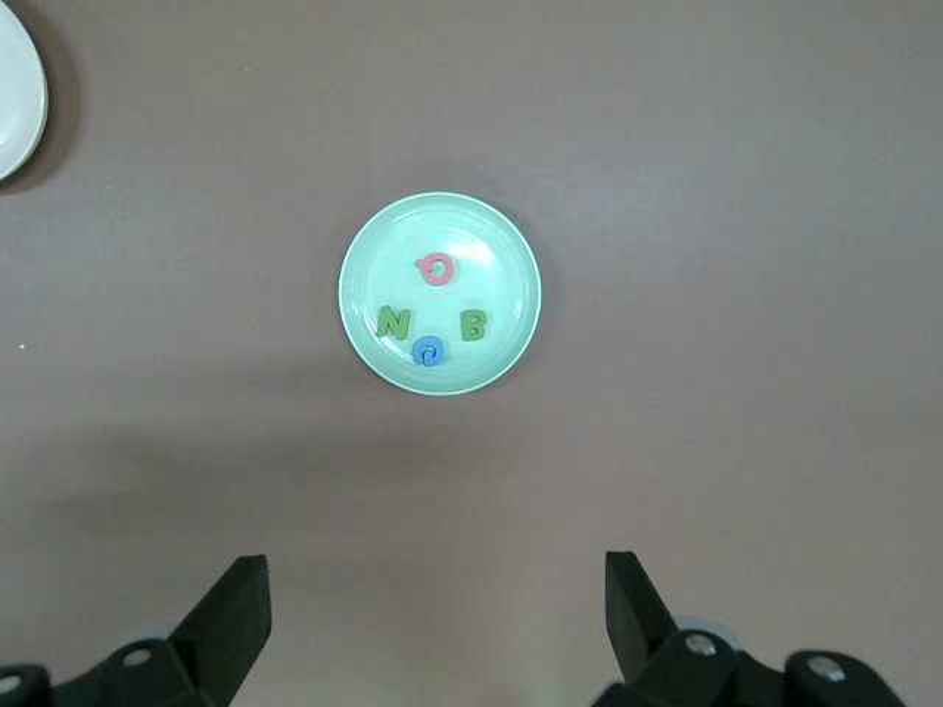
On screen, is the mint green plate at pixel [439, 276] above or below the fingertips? The mint green plate at pixel [439, 276] appears above the fingertips in the picture.
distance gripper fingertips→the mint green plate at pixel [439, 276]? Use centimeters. I estimate 43.6 centimeters.
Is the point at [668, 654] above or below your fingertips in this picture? In the picture, the point at [668, 654] is below the fingertips.
